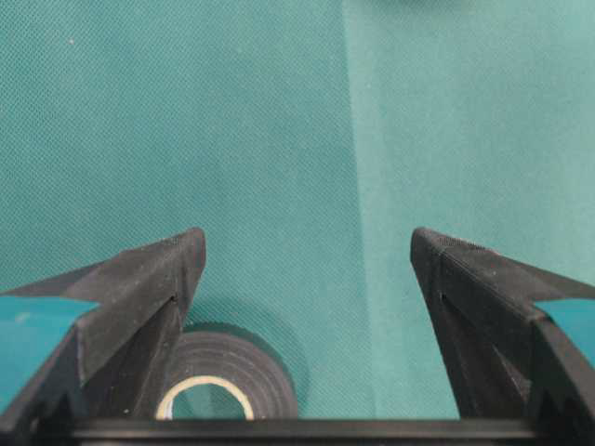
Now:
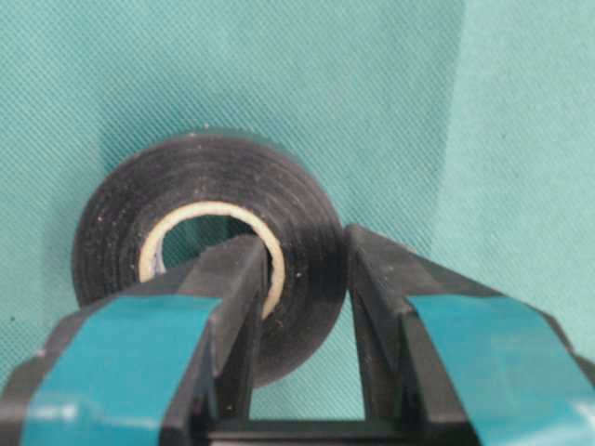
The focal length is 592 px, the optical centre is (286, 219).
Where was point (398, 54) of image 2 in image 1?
[323, 246]
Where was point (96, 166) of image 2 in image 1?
hidden
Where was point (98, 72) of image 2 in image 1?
hidden
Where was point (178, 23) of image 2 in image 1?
hidden
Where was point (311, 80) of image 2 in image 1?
[268, 272]
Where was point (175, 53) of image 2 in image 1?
hidden
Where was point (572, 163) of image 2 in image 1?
hidden
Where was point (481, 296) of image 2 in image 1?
on the gripper
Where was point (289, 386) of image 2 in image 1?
out of view
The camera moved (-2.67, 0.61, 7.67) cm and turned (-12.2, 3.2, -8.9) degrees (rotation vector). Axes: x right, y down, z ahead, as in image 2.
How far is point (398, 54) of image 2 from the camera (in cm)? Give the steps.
In image 1: (323, 246)
Lens distortion: small
Corrected for the turn = (323, 246) rotated by (12.2, -3.2, 8.9) degrees = (295, 122)
Parallax in x = 295 - 398 = -103 px
Pixels from centre = 295 - 286 = 9 px
Depth = (focal length * move right - pixels from centre * move ahead) / parallax = (592 * (-2.67) - 9 * 7.67) / (-103) = (-1580.64 - 69.03) / (-103) = -1649.67 / (-103) = 16.0 cm
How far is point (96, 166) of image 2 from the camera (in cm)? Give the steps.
In image 1: hidden, so can't triangulate
Estimated depth ≈ 16.0 cm
